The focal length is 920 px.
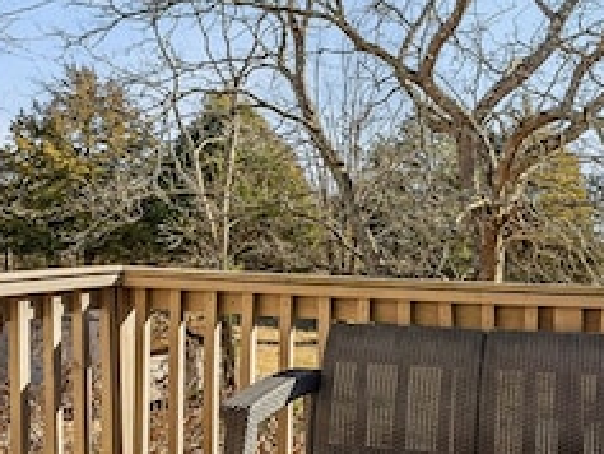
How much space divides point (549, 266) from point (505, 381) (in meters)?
4.87

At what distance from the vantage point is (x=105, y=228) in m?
8.89

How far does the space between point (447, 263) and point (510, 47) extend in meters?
1.86

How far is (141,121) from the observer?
312 inches

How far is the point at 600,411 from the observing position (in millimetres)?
2644

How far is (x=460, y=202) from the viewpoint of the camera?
7.43 m

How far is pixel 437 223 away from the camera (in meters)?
7.66

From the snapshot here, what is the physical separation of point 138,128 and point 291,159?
1440 mm

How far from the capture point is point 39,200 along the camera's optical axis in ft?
34.6

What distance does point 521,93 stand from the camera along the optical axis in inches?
279

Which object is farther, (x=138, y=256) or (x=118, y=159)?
(x=138, y=256)

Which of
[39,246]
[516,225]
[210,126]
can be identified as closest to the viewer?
[516,225]

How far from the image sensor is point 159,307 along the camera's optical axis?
152 inches

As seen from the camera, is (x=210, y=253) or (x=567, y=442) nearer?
(x=567, y=442)

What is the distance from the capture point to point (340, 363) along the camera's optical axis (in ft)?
9.68

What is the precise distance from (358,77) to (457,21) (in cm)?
129

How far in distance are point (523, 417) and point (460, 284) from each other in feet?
2.28

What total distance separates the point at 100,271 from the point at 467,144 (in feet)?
13.9

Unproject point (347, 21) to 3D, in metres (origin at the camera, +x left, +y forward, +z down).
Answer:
(-0.40, 7.70, -1.68)

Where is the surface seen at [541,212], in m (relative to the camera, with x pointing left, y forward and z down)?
(-1.91, 7.18, -0.11)

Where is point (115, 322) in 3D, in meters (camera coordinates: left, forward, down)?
(0.73, 3.81, 0.39)

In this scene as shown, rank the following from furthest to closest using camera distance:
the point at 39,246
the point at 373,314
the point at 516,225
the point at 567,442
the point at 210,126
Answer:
1. the point at 39,246
2. the point at 210,126
3. the point at 516,225
4. the point at 373,314
5. the point at 567,442

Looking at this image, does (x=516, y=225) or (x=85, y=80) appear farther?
(x=85, y=80)
